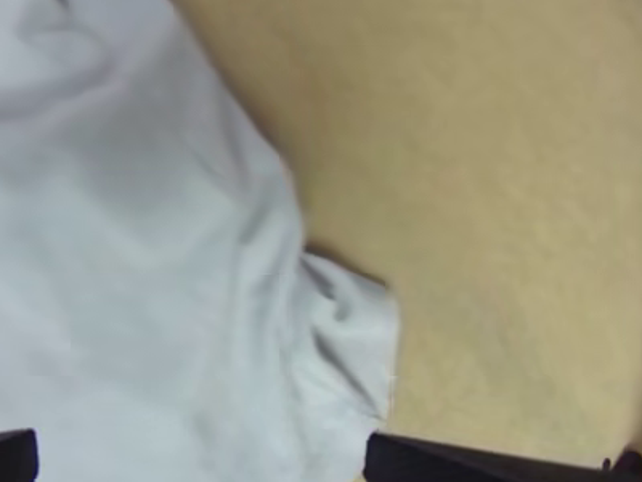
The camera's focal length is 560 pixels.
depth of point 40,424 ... 0.180m
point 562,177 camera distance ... 0.282m
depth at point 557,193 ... 0.279m
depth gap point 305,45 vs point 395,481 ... 0.152m
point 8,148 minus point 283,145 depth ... -0.037m
